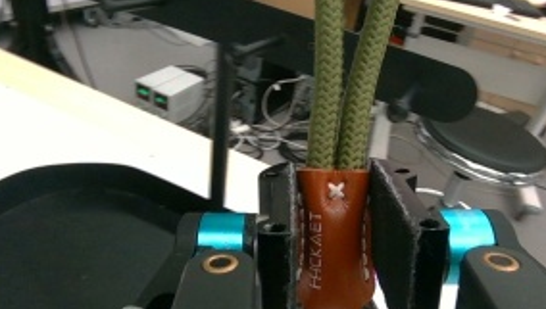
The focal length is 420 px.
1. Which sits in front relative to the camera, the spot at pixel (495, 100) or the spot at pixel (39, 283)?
the spot at pixel (39, 283)
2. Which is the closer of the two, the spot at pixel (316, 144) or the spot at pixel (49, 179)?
the spot at pixel (316, 144)
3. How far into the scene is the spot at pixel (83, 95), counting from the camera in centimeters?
51.2 cm
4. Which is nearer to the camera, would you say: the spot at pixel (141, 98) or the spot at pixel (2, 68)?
the spot at pixel (2, 68)
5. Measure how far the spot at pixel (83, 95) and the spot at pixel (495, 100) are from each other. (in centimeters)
167.2 cm
